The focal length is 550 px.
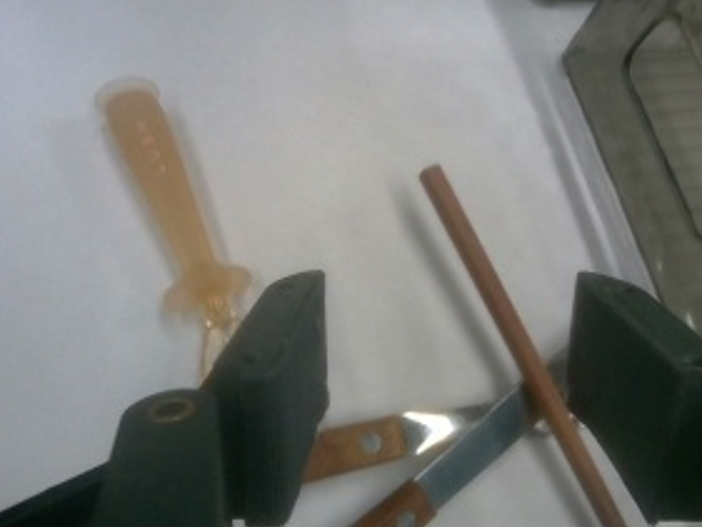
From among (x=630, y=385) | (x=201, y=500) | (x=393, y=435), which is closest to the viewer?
(x=201, y=500)

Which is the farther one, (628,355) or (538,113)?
(538,113)

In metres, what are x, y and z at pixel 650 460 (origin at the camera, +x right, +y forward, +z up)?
(0.041, 0.071, -0.027)

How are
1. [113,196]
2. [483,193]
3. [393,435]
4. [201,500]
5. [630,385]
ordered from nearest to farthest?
[201,500] → [630,385] → [393,435] → [113,196] → [483,193]

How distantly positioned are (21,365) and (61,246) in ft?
0.127

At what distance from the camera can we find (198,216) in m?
0.181

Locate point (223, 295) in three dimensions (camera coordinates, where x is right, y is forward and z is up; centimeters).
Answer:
(-4.0, 17.6, -1.0)

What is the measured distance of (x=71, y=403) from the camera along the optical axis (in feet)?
0.540

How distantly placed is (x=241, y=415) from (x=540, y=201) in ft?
0.589

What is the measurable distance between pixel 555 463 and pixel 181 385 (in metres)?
0.127

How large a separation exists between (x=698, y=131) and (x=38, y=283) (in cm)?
27.5

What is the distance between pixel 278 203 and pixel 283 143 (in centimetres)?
2.5

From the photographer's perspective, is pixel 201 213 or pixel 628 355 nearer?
pixel 628 355

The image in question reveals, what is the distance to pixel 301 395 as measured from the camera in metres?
0.083

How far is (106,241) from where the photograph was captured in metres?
0.184

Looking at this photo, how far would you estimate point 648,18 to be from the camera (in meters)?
0.193

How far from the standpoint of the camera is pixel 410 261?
199 mm

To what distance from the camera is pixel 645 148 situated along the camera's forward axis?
0.668 ft

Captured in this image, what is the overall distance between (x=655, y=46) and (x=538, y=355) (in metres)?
0.123

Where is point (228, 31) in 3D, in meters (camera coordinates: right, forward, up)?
(-0.048, 0.222, 0.092)

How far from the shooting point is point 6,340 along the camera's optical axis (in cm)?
16.8

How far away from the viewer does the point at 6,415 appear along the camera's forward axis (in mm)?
161

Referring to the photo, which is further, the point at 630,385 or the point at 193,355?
the point at 193,355
